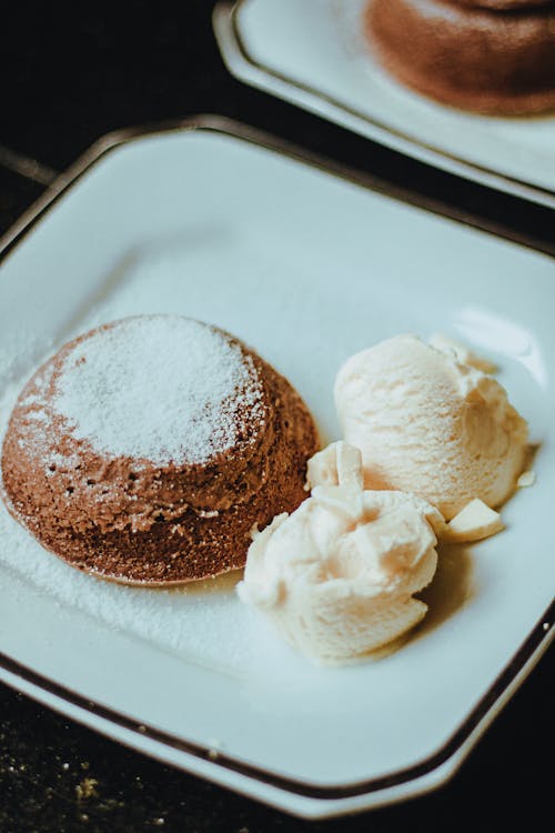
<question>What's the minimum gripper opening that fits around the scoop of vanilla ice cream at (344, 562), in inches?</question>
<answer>Roughly 1.8 in</answer>
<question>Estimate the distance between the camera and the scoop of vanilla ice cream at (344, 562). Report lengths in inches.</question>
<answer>Roughly 15.1 in</answer>
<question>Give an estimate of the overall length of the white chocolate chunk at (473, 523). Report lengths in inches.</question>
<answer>Roughly 0.6 in</answer>
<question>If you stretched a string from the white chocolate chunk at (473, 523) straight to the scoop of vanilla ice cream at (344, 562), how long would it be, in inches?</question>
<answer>Roughly 1.6 in</answer>
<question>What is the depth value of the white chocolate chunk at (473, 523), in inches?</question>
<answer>Roughly 16.0 in</answer>
